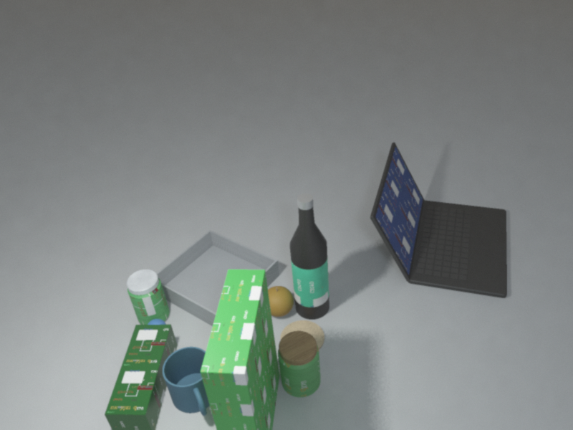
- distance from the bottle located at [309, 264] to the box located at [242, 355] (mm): 351
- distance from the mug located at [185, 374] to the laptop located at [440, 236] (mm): 694
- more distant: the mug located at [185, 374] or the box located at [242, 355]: mug
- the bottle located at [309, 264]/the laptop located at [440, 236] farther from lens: laptop
